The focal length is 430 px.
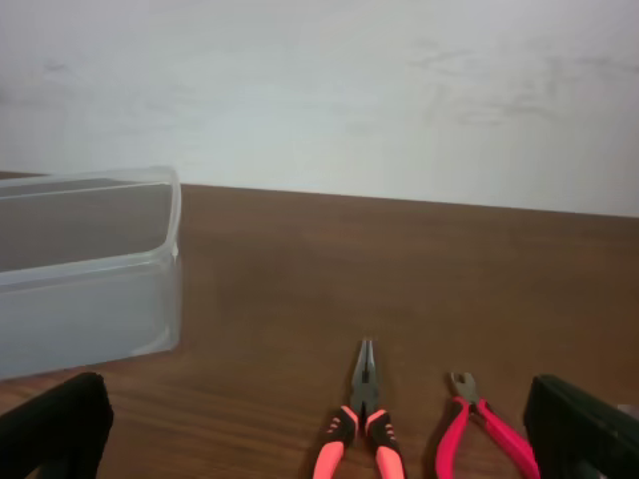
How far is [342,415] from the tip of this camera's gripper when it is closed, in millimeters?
199

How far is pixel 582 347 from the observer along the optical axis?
0.355 meters

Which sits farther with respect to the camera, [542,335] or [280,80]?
[280,80]

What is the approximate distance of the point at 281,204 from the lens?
1.976ft

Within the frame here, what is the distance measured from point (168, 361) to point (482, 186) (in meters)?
0.459

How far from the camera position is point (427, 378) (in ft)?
1.068

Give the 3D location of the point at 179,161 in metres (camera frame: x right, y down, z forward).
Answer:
(-0.216, -0.120, 0.662)

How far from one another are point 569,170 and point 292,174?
374mm

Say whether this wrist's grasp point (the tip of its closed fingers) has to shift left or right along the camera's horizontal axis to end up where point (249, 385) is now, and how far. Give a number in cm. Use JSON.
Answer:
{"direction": "left", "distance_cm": 5.1}

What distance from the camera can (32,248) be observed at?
0.447 metres

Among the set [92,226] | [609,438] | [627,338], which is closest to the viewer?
[609,438]

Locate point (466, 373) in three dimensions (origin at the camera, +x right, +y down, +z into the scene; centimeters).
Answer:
(11.3, 10.2, 33.1)

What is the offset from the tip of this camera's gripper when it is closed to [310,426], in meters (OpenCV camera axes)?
(-0.005, 0.091, 0.194)

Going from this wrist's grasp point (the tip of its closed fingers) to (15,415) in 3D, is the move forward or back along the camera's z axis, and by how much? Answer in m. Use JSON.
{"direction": "back", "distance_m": 0.024}

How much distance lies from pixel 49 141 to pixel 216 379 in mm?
575

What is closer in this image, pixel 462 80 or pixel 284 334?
pixel 284 334

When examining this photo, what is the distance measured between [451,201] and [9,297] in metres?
0.520

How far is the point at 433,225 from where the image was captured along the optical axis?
0.549 metres

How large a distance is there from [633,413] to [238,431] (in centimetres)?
27.1

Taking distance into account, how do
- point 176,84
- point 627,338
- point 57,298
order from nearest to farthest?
1. point 57,298
2. point 627,338
3. point 176,84

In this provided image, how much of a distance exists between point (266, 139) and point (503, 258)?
0.354m

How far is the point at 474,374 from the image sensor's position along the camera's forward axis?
12.99 inches

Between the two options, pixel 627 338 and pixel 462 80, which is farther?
pixel 462 80

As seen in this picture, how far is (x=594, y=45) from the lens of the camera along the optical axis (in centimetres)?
49.6

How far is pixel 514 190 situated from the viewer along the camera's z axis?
23.18 inches

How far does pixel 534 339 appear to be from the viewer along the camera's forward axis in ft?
1.190

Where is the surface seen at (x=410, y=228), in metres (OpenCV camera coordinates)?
(0.114, -0.014, 0.541)
